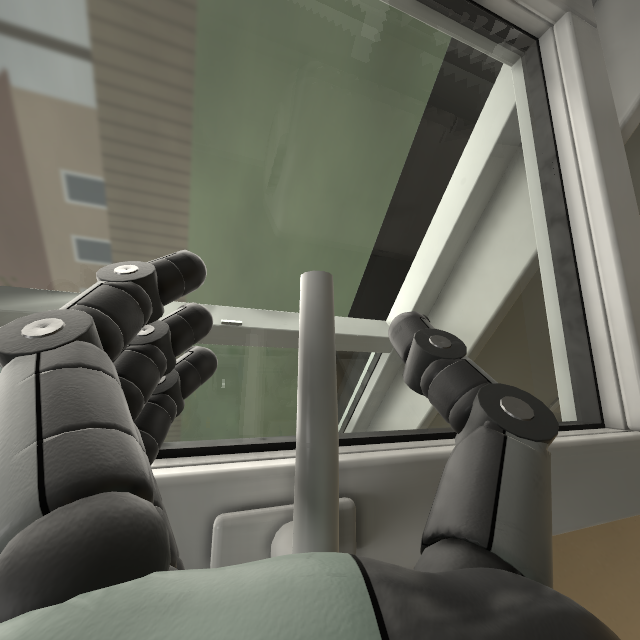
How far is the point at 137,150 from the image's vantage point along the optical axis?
1750 millimetres

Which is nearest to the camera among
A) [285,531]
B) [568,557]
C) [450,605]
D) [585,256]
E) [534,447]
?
[450,605]

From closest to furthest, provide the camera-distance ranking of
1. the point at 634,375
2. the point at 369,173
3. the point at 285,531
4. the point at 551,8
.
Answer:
the point at 285,531 → the point at 634,375 → the point at 551,8 → the point at 369,173

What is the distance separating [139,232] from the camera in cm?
199.9

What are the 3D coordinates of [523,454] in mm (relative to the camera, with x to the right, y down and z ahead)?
(49, 32, 73)

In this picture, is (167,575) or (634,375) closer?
(167,575)

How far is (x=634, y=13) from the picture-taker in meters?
0.393

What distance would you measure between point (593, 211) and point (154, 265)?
0.432 metres

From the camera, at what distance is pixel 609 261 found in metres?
0.314

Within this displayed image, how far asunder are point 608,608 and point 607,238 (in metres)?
1.157

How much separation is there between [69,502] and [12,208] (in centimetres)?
254.8

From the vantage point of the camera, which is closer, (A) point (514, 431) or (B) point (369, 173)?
(A) point (514, 431)

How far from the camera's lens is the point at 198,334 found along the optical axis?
0.122 meters

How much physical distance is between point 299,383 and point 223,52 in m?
2.116

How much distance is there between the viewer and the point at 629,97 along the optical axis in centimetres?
39.0

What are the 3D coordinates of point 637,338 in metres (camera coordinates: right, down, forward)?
(0.305, 0.018, 0.292)

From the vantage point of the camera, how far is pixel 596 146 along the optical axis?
1.101 feet

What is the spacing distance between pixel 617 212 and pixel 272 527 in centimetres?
43.7

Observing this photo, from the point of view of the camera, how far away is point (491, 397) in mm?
90

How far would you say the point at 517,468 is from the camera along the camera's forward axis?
0.069m

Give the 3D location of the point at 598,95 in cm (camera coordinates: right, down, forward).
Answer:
(32.8, -26.4, 35.8)

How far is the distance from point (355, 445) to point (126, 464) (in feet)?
0.607

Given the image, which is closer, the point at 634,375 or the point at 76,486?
the point at 76,486
